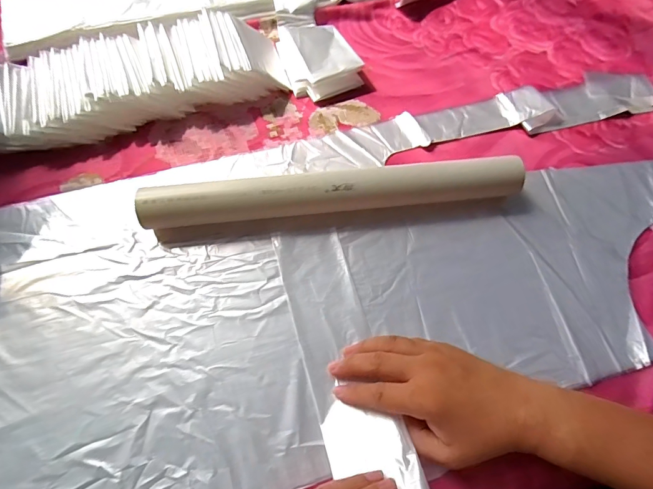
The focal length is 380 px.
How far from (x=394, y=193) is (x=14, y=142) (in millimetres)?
371

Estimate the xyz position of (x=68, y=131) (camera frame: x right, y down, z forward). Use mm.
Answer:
(-258, -114, 385)

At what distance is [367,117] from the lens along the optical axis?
431 millimetres

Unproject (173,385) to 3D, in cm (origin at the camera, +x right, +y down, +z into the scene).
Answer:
(-12.7, 11.6, 31.7)

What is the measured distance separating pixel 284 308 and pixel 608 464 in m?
0.254

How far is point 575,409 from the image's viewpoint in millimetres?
260

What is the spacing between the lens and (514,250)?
37.3 cm

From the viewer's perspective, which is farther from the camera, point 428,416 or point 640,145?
point 640,145

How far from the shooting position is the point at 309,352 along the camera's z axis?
33.0 cm

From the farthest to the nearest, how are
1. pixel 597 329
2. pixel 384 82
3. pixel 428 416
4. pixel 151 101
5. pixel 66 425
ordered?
pixel 384 82 → pixel 151 101 → pixel 597 329 → pixel 66 425 → pixel 428 416

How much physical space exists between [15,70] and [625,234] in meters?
0.633

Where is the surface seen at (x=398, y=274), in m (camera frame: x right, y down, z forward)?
(0.067, 0.028, 0.359)

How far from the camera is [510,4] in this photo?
50.8cm

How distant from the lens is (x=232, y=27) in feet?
1.351

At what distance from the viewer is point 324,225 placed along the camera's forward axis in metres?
0.374

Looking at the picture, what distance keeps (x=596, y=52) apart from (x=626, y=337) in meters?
0.358

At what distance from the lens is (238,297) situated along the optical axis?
348 millimetres

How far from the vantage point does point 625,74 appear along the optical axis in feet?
1.498

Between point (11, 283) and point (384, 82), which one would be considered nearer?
point (11, 283)

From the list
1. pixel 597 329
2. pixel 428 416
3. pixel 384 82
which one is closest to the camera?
pixel 428 416

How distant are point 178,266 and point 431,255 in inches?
9.35

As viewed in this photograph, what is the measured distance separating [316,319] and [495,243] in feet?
0.615
